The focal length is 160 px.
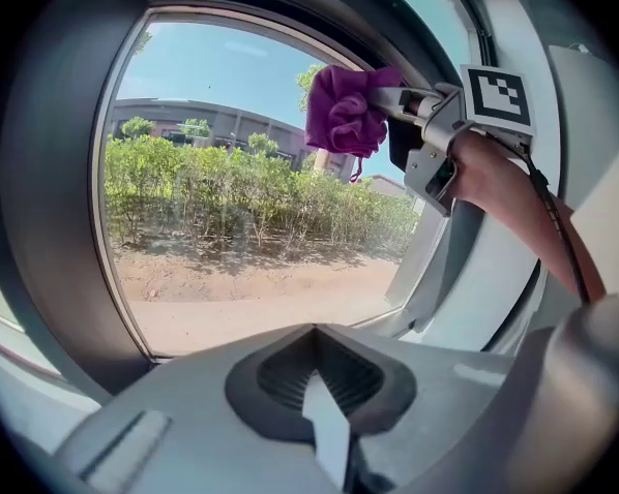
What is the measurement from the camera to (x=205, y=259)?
89.0cm

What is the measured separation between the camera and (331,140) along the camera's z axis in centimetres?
17.6

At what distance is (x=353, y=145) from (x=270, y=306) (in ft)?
1.95

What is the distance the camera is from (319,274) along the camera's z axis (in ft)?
3.61

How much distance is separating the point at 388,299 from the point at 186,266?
1.13 meters

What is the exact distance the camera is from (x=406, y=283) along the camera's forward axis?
62.2 cm

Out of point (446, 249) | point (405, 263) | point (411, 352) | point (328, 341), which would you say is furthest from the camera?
point (405, 263)

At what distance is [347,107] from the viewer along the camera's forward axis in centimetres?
15.0

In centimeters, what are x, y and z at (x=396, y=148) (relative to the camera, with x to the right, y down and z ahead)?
(11.7, -13.3, 17.3)

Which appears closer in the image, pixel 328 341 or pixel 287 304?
pixel 328 341

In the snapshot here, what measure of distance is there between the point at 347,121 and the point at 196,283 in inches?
34.62

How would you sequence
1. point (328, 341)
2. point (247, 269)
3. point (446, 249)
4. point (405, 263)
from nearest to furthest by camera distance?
point (328, 341) → point (446, 249) → point (405, 263) → point (247, 269)

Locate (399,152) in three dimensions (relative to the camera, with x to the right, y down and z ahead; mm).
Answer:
(120, -128, 174)

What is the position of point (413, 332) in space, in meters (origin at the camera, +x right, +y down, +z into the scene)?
(0.450, 0.373, 0.555)

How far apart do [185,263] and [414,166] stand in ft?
3.58

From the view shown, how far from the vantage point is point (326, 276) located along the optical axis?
1087 millimetres

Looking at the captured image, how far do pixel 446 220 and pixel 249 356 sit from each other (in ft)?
2.22

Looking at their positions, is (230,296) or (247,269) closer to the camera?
(230,296)

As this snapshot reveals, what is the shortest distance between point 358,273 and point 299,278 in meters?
0.54

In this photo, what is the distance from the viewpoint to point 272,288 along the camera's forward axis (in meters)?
0.82

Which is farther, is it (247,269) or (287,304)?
(247,269)

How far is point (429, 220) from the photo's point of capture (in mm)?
551

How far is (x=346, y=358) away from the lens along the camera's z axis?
2.87 inches
